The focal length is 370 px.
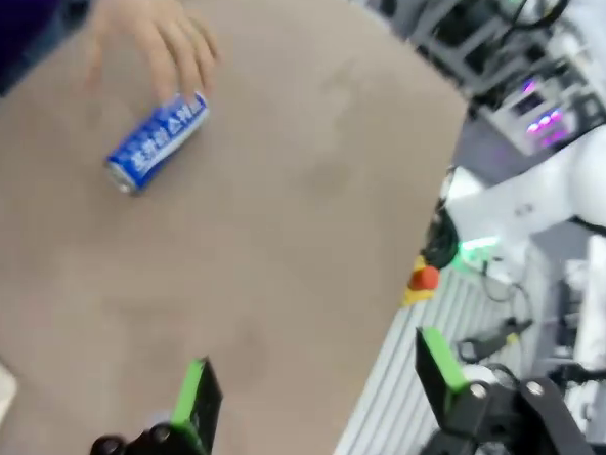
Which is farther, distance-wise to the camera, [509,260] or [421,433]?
[509,260]

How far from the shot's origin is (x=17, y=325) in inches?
11.79

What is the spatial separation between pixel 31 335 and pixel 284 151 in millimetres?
397

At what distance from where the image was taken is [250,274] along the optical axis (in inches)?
17.00

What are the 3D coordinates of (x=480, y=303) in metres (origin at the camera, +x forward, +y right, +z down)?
(0.735, 0.391, 0.164)

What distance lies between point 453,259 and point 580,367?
0.48 m

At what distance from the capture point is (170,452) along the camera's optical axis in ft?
0.26

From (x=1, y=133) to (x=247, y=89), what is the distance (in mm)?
350

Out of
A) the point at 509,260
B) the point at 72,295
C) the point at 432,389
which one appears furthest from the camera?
the point at 509,260

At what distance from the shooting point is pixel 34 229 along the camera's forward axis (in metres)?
0.33

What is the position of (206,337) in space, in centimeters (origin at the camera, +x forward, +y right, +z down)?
(38.7, -10.8, 12.1)

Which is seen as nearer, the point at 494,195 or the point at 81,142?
the point at 81,142

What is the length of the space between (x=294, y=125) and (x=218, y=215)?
0.616 ft

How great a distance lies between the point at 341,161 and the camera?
54.7 cm

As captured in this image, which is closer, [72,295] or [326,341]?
[72,295]

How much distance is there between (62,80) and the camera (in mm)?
392

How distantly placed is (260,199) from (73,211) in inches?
9.11

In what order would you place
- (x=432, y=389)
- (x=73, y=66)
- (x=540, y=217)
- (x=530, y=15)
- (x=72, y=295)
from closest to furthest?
(x=432, y=389) < (x=72, y=295) < (x=73, y=66) < (x=540, y=217) < (x=530, y=15)

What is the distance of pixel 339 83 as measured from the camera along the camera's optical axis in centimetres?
60.5

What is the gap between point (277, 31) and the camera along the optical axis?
59.2cm

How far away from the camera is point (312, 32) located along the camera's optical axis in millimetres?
628

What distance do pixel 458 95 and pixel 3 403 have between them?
95.6 cm

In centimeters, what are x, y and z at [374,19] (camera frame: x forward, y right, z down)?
(72.5, 15.6, -46.3)
